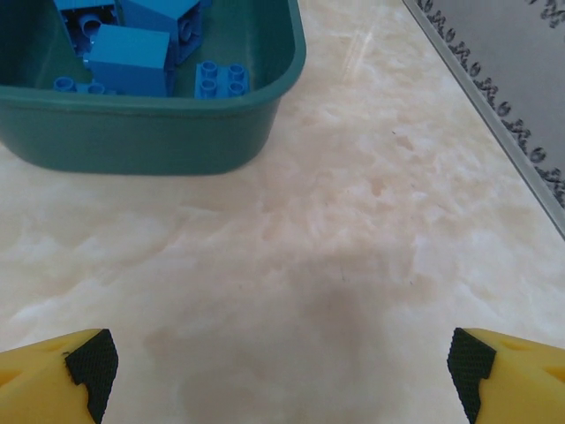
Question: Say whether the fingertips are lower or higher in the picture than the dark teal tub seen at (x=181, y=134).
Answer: lower

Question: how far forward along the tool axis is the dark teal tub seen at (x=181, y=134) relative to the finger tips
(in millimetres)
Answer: 83 mm

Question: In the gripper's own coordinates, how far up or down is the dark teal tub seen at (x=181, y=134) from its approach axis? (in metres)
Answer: up 0.04 m

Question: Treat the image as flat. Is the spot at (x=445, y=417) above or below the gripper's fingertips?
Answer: below

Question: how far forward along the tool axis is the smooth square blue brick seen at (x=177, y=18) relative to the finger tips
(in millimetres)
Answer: 170 mm

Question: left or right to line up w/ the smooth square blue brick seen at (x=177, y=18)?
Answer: left

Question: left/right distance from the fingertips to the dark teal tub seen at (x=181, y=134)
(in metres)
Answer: left 0.04 m

